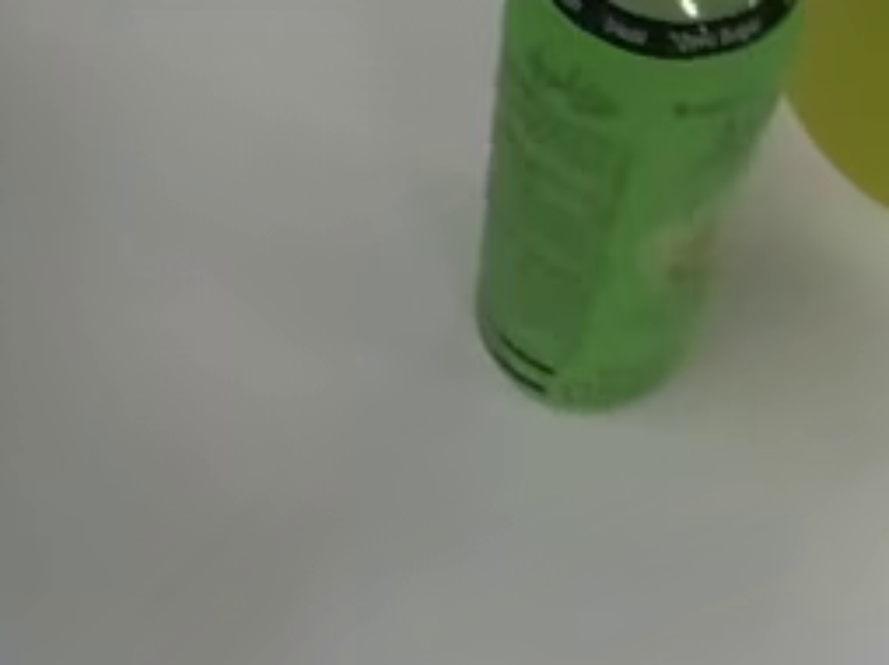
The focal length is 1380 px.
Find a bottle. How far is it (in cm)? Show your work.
Pixel: (649, 19)
Opposite edges: (501, 44), (783, 75)
Span in pixels = sqrt((783 - 501)^2 + (75 - 44)^2) = 284 px
Real span: about 5.9 cm
Distance from the camera = focal length * real span / span in pixels = 1380 * 5.9 / 284 = 28.7 cm
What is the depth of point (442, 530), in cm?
37.8
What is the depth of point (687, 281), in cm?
34.4
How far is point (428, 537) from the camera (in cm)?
37.7
